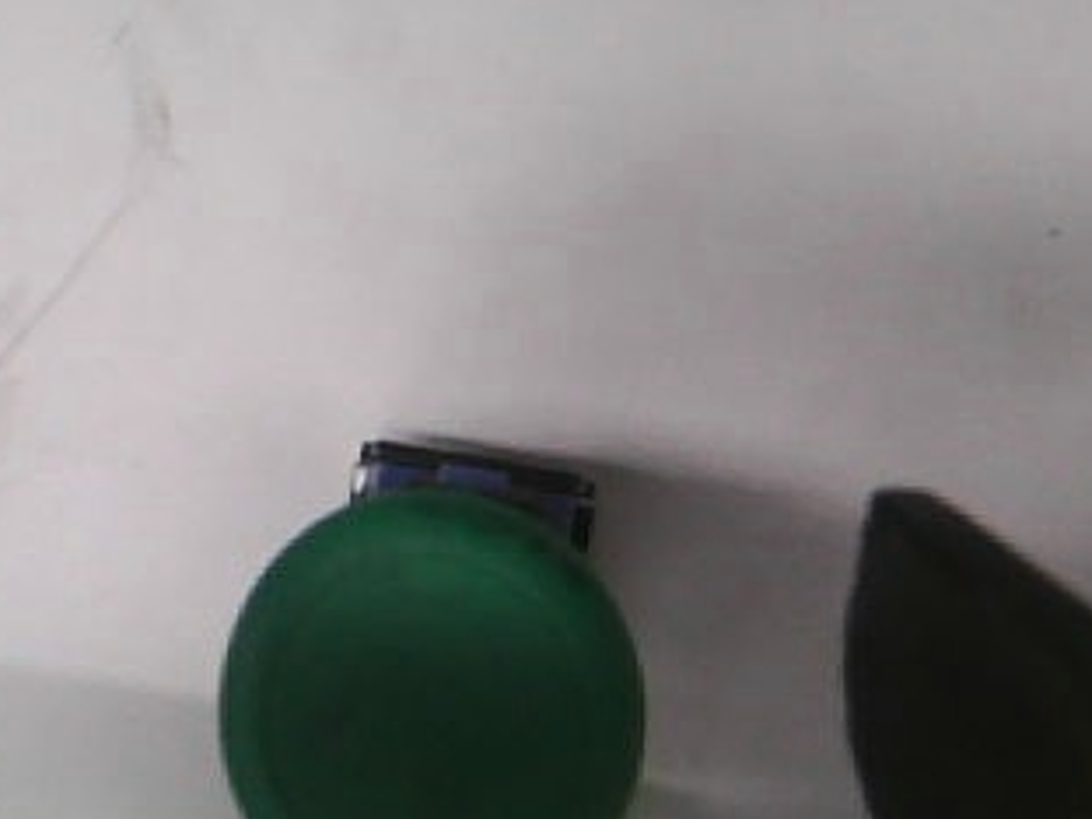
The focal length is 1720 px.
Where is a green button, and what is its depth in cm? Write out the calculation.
Position in the image: (432, 698)
Endpoints: (222, 714), (642, 714)
Apparent span = 642 - 222 = 420 px
Physical span ≈ 3.8 cm
Distance from the camera = focal length × physical span / apparent span = 1720 × 3.8 / 420 = 15.6 cm
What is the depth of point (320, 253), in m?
0.24
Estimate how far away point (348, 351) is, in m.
0.23
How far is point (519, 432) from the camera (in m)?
0.23
